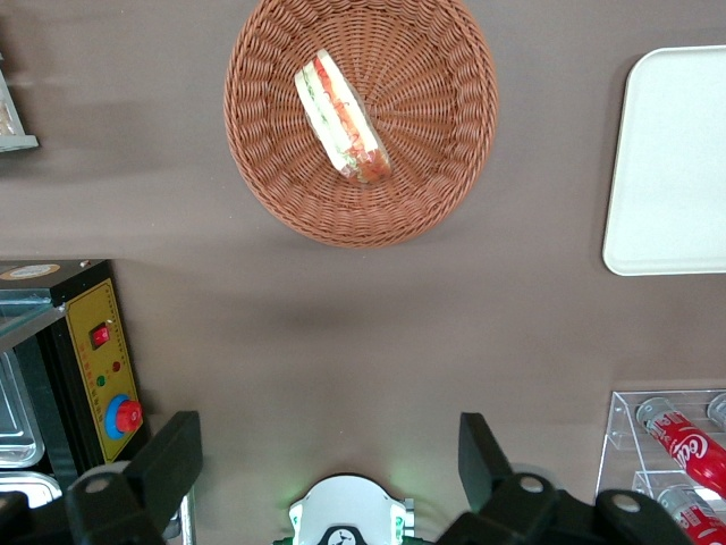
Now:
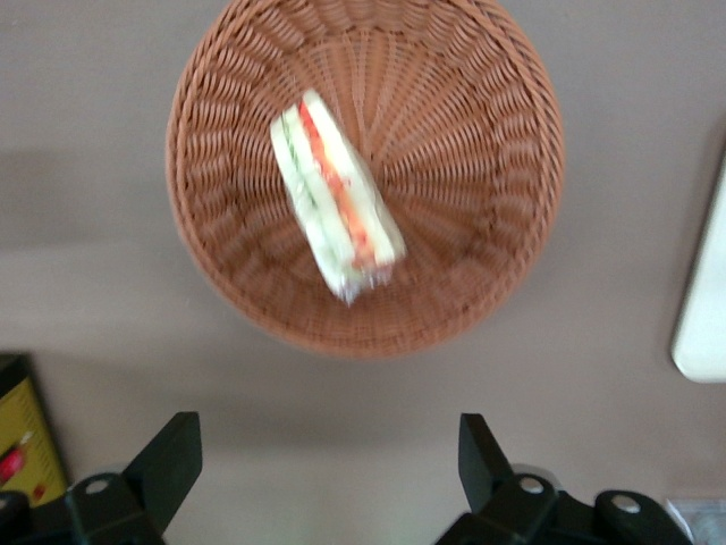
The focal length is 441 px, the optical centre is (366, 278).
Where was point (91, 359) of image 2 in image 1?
[157, 264]
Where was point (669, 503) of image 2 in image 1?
[617, 395]
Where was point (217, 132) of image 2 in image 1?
[257, 82]
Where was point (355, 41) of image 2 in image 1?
[353, 17]
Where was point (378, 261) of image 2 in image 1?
[366, 150]
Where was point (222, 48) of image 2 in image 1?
[264, 20]
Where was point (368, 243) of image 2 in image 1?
[360, 139]
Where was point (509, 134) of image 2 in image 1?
[462, 80]
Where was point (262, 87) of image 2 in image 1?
[289, 51]
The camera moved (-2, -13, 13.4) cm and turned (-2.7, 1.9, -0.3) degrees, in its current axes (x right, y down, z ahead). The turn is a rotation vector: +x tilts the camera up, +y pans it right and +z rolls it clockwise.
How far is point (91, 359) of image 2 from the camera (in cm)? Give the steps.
In image 1: (157, 264)
Lens distortion: small
Corrected for the turn = (157, 264) rotated by (2.7, -1.9, 0.3) degrees = (138, 242)
Parallax in y = 242 - 359 = -117 px
Pixels from centre = 242 - 278 = -36 px
Depth = (focal length * move down - pixels from centre * move ahead) / parallax = (441 * (-13) - (-36) * 13.4) / (-117) = (-5733 - (-482.4)) / (-117) = -5250.6 / (-117) = 44.9 cm
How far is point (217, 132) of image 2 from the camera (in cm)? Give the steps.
In image 1: (257, 82)
Lens distortion: small
Corrected for the turn = (257, 82) rotated by (2.7, -1.9, 0.3) degrees = (240, 54)
Parallax in y = 54 - 132 = -78 px
Pixels from centre = 54 - 278 = -224 px
Depth = (focal length * move down - pixels from centre * move ahead) / parallax = (441 * (-13) - (-224) * 13.4) / (-78) = (-5733 - (-3001.6)) / (-78) = -2731.4 / (-78) = 35.0 cm
